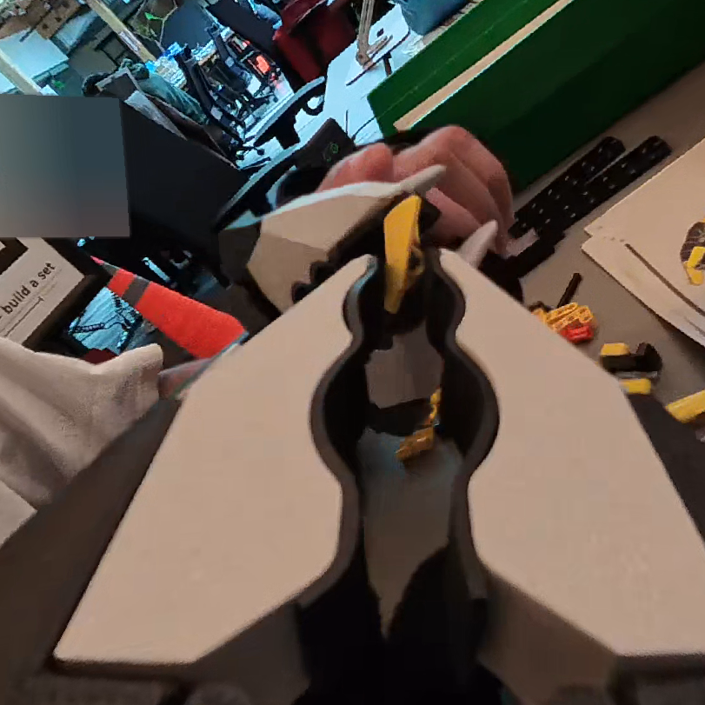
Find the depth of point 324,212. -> 17.5 cm.
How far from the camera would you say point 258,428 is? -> 9.1 cm.
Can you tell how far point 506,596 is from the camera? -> 6.9 cm.
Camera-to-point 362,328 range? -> 11.3 cm.
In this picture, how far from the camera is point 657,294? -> 36.2 cm.
